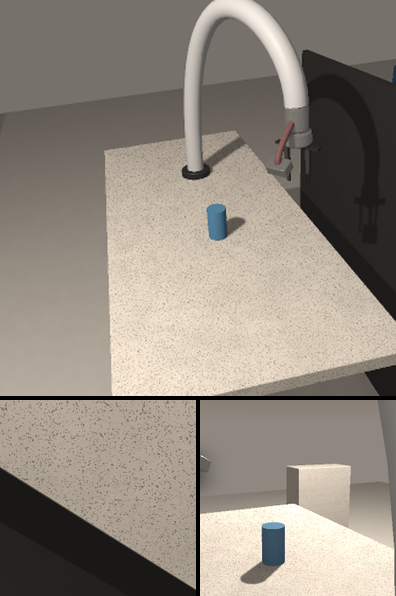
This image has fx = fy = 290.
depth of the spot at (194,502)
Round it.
20 cm

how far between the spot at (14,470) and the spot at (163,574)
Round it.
70 cm

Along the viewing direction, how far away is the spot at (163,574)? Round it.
81 cm

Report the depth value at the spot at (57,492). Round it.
21 cm

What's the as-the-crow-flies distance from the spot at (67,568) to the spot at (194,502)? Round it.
44 cm

